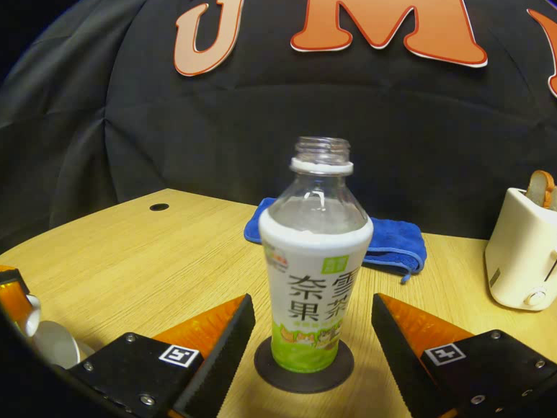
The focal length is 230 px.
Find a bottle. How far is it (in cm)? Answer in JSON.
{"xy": [316, 224], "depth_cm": 9.0}
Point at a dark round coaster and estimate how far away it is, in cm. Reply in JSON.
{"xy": [339, 372], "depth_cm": 13.4}
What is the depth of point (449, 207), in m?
0.372
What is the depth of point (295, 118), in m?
0.400
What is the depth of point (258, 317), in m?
0.205
